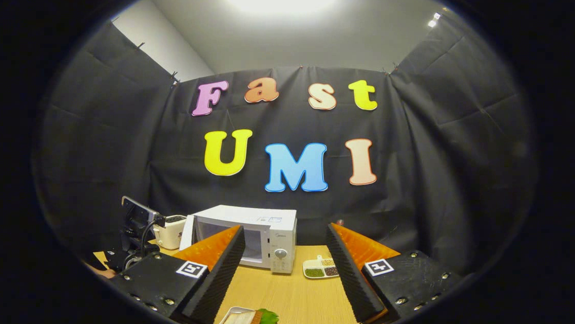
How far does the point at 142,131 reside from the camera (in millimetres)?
812

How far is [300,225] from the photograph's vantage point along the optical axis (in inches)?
31.84

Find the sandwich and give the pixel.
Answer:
[247,323]

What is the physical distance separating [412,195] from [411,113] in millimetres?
563

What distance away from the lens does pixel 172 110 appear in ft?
3.223

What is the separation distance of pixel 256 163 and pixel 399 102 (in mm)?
1041

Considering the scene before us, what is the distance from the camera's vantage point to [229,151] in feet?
3.024

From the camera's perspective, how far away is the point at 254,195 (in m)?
0.861

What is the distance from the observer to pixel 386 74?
951 mm

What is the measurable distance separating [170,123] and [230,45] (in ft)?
6.155

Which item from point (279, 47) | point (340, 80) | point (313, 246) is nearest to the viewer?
point (313, 246)

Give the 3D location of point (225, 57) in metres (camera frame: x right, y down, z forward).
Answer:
(-0.999, -1.927, 2.039)

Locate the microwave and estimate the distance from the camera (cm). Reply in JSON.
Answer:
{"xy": [267, 229], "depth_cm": 47.8}

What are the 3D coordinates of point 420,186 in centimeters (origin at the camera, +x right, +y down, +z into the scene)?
(74.5, 15.9, 69.7)

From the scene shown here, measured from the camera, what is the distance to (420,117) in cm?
71.8

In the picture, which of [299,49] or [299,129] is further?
[299,49]

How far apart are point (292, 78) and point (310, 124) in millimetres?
420

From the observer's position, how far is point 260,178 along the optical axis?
880 mm

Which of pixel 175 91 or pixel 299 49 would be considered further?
pixel 299 49
